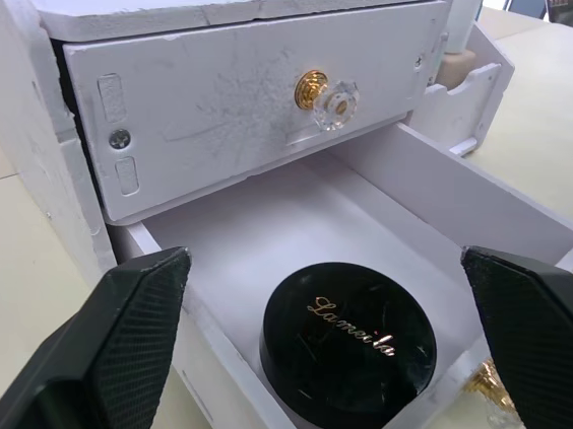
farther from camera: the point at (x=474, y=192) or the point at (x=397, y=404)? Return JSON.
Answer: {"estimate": "point at (x=474, y=192)"}
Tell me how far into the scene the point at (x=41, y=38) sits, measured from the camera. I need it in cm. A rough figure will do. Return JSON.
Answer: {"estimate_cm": 9}
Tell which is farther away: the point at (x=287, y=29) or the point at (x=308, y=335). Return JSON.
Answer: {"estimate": "point at (x=287, y=29)"}
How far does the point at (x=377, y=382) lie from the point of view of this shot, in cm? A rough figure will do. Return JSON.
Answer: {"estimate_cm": 9}
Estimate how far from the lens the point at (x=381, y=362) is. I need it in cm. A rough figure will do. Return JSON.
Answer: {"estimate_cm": 9}
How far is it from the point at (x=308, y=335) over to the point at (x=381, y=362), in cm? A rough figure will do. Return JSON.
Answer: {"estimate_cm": 2}
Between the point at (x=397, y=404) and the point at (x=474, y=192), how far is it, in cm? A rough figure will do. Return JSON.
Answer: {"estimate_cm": 12}
